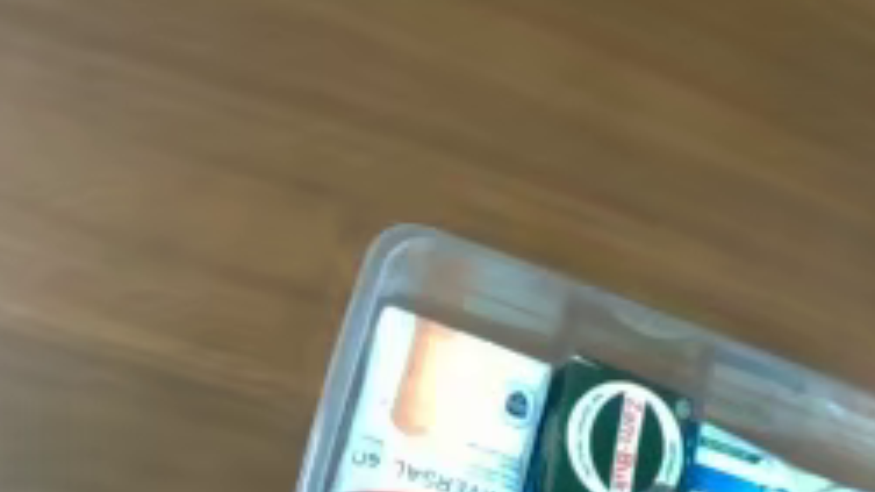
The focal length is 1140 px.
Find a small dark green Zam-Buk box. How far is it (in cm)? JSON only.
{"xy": [611, 455], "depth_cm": 48.1}
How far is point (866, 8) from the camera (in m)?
0.722
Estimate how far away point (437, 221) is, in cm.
55.7
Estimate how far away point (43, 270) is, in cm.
47.9
